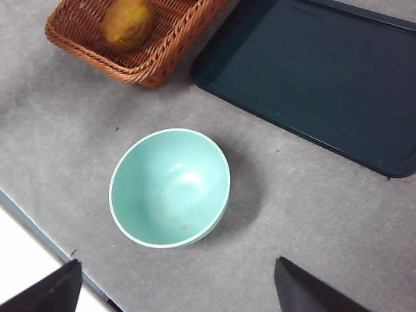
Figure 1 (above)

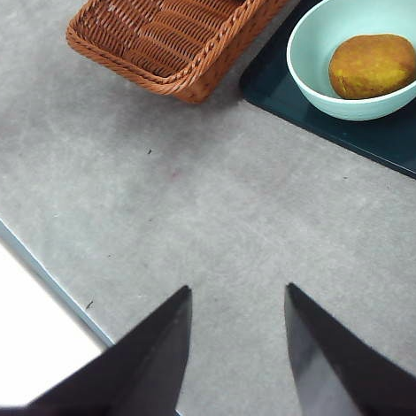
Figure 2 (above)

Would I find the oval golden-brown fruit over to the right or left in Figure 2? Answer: right
